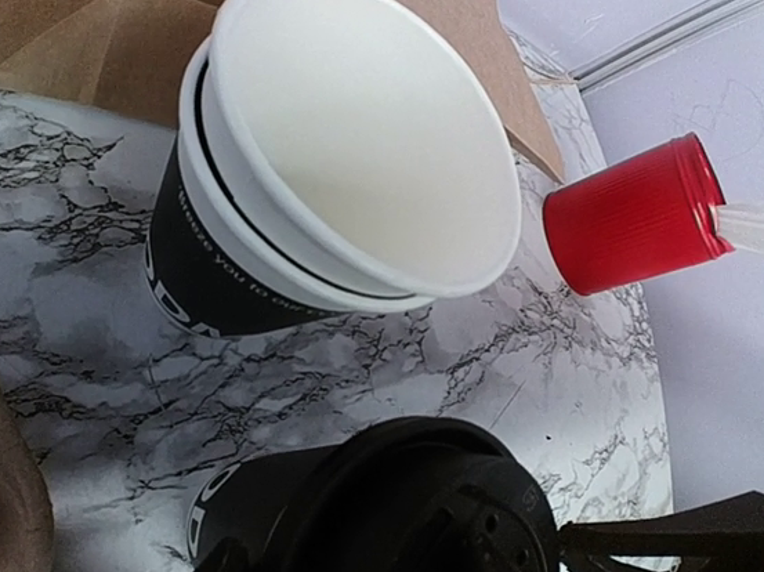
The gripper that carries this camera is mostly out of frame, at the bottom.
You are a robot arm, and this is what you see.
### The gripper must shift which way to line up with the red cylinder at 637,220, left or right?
Right.

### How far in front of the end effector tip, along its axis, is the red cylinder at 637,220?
26.0 cm.

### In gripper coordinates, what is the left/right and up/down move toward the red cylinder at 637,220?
Right by 22.7 cm, up by 2.4 cm.

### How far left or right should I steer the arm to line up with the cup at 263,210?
Left by 1.7 cm.

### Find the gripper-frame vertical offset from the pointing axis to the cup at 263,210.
Up by 7.0 cm.

